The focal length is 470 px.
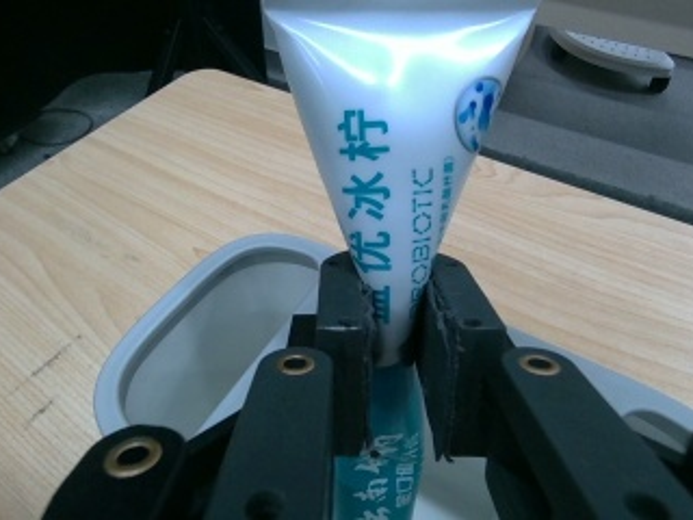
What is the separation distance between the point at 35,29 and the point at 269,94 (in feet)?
3.745

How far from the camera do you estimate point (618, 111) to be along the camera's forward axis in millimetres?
1444

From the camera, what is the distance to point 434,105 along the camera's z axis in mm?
72

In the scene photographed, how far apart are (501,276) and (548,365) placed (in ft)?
0.722

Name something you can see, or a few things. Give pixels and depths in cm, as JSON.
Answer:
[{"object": "tube", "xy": [399, 120], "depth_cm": 7.2}, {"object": "grey cup", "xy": [215, 326], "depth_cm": 14.9}]

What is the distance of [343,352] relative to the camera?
76mm

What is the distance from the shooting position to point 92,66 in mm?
1353

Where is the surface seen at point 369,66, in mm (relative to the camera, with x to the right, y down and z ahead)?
(3, -29, 70)

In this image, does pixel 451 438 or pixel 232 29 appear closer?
pixel 451 438

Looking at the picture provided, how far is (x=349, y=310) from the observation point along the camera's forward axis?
8.0cm

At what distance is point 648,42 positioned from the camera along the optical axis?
1041 mm

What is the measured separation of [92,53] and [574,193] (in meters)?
1.446

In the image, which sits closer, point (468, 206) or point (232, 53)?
point (468, 206)

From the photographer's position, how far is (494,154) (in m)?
1.310

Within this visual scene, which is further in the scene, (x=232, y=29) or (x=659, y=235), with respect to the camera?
(x=232, y=29)

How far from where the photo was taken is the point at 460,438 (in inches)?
3.11

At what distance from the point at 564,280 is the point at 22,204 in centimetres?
36.0

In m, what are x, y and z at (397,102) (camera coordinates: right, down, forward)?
(0.008, -0.024, 0.071)
